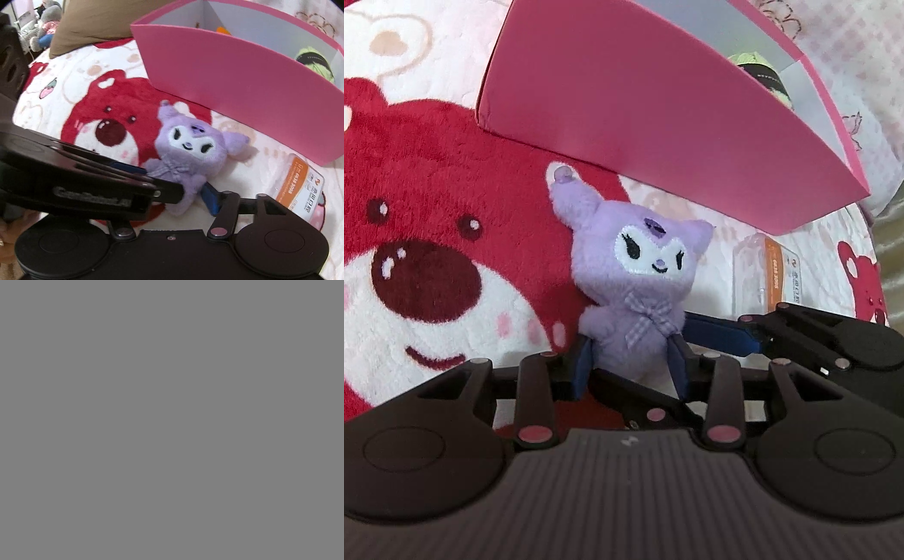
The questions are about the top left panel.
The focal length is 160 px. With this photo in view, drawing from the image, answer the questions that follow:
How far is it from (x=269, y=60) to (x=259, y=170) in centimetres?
11.6

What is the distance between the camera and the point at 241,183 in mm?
155

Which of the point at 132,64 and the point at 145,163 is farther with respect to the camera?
the point at 132,64

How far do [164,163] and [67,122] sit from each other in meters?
0.198

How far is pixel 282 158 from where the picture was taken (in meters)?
0.159

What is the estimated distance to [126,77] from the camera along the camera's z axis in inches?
10.12

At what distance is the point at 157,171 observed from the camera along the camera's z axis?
149 millimetres

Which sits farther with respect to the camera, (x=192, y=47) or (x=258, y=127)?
(x=258, y=127)

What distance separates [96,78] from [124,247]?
32.2 cm

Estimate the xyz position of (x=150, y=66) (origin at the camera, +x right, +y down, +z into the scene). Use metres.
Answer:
(-0.027, -0.108, 0.190)

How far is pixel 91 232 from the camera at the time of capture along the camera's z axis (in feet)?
0.174

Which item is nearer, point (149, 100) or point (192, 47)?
point (192, 47)

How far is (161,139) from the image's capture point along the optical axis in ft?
0.531

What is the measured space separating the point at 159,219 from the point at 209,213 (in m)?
0.050

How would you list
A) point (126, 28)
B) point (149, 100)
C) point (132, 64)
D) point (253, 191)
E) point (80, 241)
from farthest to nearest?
1. point (126, 28)
2. point (132, 64)
3. point (149, 100)
4. point (253, 191)
5. point (80, 241)

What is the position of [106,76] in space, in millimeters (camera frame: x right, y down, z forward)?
(-127, -141, 274)

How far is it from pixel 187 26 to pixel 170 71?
0.444 ft

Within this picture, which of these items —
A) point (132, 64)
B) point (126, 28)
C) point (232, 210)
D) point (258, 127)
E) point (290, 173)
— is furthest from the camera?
point (126, 28)

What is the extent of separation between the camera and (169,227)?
0.144 meters

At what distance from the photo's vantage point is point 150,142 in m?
0.191

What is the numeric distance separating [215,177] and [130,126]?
12.4cm

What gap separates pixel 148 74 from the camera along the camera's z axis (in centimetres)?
20.8

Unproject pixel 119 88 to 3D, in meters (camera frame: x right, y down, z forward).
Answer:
(-0.088, -0.103, 0.247)
